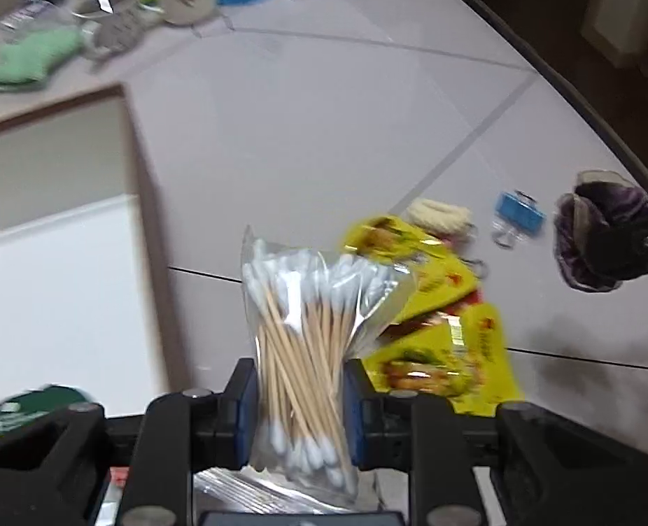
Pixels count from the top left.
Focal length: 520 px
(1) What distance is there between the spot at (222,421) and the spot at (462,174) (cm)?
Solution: Looks like 40.7cm.
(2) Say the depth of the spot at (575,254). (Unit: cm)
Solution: Estimated at 25.5cm.
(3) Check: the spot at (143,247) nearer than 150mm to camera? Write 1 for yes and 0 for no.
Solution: 0
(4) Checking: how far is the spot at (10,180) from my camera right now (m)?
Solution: Looks like 0.374m.
